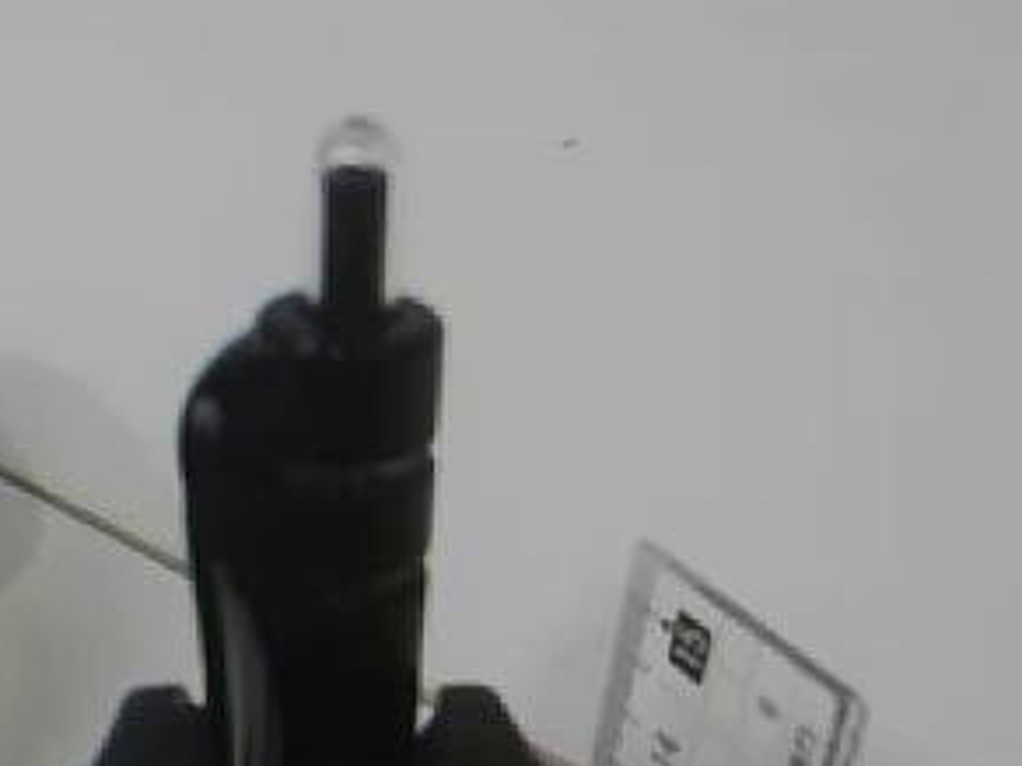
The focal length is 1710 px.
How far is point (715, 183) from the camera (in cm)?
43.4
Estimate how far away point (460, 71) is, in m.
0.491
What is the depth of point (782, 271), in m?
0.404
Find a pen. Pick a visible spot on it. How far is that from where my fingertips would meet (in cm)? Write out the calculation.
Where the fingertips would meet: pixel (302, 736), depth ≈ 12.1 cm
Pen: pixel (306, 428), depth ≈ 9.9 cm
Forward = object depth − fingertip depth = 9.9 − 12.1 = -2.2 cm
Right of the fingertips ≈ 0.0 cm
Down from the fingertips ≈ -2.2 cm
Straight-line distance = √(forward² + right² + down²) = √((-2.2)² + 0.0² + (-2.2)²) = 3.1 cm
